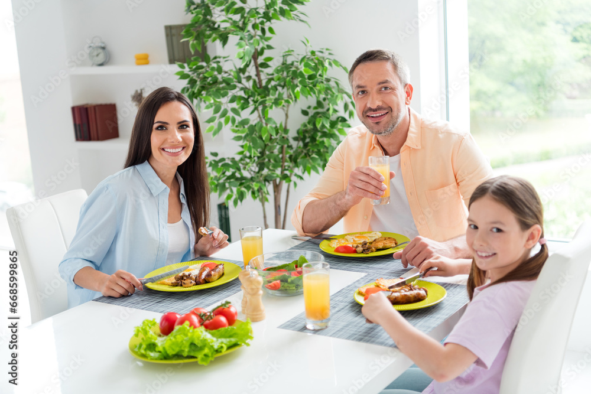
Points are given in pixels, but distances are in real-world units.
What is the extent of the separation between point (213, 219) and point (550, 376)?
2930 mm

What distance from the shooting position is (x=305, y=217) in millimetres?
2186

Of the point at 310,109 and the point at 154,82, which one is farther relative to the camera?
the point at 154,82

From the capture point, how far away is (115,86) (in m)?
4.20

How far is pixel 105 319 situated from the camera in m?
1.47

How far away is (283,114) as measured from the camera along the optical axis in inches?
134

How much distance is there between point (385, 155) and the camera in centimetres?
234

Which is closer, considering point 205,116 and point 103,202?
point 103,202

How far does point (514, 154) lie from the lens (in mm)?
3049

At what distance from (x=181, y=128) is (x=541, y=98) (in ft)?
6.16

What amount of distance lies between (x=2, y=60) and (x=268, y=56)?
2.67m

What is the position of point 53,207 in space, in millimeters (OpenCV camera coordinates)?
(-940, 41, 2186)

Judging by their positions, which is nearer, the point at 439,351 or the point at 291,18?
the point at 439,351

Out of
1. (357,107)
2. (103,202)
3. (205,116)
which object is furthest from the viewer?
(205,116)

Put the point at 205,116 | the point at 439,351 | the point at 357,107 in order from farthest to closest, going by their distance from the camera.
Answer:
the point at 205,116 > the point at 357,107 > the point at 439,351

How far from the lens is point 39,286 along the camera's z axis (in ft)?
6.82

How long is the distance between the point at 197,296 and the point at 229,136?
2.09 m

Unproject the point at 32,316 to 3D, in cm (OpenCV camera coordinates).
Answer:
(-100, 45, 213)

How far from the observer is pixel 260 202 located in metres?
3.48

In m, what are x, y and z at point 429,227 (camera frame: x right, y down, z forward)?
(0.53, 0.12, 2.22)

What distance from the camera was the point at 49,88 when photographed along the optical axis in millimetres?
4184

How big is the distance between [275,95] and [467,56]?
3.47 feet

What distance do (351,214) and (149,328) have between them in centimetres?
122
